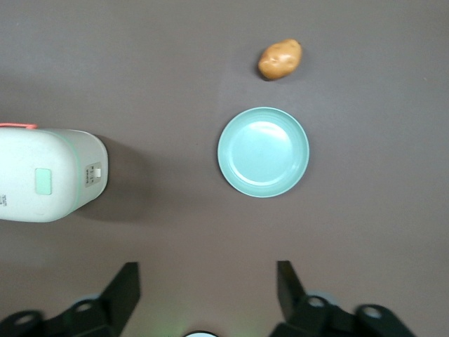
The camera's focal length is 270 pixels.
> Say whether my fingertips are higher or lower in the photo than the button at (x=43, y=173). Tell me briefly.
The fingertips are lower in the photo.
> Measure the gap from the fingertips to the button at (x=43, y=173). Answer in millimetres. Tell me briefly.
Distance is 415mm.
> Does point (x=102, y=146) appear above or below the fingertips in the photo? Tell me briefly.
Point (x=102, y=146) appears above the fingertips in the photo.
